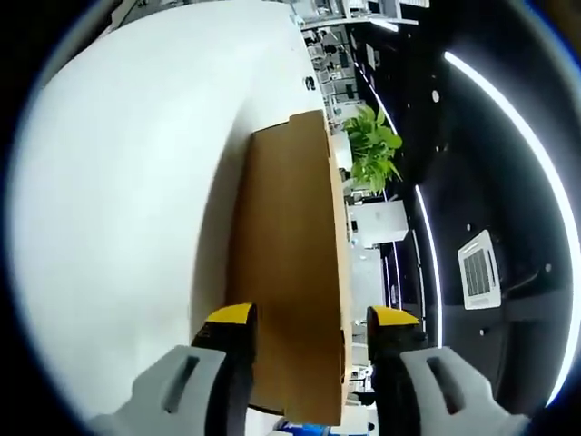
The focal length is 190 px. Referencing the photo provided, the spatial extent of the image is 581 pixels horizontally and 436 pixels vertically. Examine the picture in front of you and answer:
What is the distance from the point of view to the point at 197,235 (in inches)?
5.06

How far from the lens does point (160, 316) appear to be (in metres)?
0.081

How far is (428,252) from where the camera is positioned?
3741mm

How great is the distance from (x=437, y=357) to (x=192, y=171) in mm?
186

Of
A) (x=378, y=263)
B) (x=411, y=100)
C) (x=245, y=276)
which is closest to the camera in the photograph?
(x=245, y=276)

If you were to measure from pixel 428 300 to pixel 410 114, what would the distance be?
431.3 cm

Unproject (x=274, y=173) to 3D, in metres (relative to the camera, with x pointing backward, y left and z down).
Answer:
(-0.165, 0.027, -0.043)

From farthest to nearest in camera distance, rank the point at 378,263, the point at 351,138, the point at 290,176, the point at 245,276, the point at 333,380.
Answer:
1. the point at 378,263
2. the point at 351,138
3. the point at 290,176
4. the point at 245,276
5. the point at 333,380

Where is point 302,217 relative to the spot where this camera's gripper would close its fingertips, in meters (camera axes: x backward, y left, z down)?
(-0.008, 0.013, -0.058)

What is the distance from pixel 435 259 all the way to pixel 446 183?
1.612 meters

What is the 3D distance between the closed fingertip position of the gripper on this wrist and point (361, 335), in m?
2.559

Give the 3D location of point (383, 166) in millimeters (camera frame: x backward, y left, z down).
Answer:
(-689, -310, -216)

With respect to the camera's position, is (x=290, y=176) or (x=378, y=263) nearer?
(x=290, y=176)

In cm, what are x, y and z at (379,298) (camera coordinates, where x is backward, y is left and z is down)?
(-107.7, -47.4, 48.5)

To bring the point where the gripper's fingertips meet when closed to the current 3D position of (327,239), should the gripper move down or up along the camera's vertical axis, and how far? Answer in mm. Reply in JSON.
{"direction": "up", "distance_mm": 44}

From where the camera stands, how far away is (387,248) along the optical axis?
5696 mm

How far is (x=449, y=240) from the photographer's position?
9.039 feet

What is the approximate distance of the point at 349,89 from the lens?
4.884 meters

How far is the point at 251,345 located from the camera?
7.4 centimetres

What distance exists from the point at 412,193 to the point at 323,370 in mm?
4915

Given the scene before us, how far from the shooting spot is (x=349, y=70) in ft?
14.700

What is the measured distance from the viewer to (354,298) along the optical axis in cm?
107.6

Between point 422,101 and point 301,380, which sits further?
point 422,101

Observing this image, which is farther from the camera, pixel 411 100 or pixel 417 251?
pixel 417 251

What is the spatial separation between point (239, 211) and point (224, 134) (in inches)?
3.22

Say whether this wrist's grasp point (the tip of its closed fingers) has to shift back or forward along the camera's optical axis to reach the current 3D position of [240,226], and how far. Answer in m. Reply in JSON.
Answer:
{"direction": "forward", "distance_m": 0.038}

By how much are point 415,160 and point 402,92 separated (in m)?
1.651
